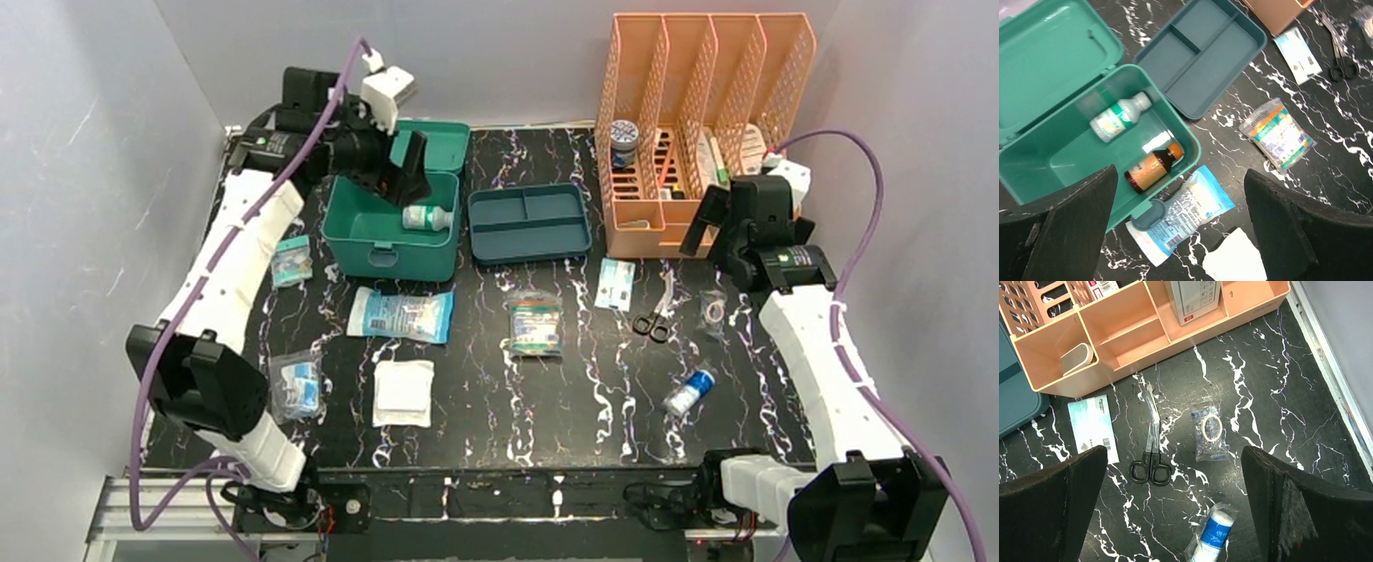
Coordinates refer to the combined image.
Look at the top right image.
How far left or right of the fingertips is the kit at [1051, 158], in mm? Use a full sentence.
The side-to-side move that centers the gripper on the kit at [1051, 158] is 222 millimetres to the left.
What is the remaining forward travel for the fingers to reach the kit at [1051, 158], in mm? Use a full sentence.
Along where the gripper points, the separation between its tips and the kit at [1051, 158] is 146 millimetres.
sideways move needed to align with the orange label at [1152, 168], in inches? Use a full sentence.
The off-center distance of the orange label at [1152, 168] from the gripper centerline is 1.8 inches to the left.
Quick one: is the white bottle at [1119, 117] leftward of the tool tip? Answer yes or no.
yes
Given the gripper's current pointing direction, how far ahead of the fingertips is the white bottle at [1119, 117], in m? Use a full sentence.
Measured along the approach axis, the fingertips are short of the white bottle at [1119, 117] by 0.181 metres.
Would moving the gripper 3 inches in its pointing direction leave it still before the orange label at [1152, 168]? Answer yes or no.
yes
